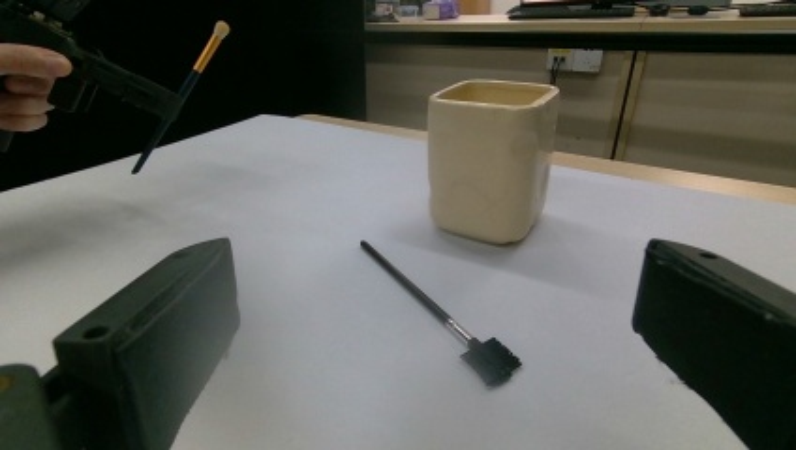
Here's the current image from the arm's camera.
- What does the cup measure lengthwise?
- The length of the cup is about 13.3 centimetres.
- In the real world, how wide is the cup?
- The width across the cup works out to 9.0 centimetres.
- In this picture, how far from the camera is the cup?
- Along the camera's viewing axis, the cup is 26.9 centimetres out.
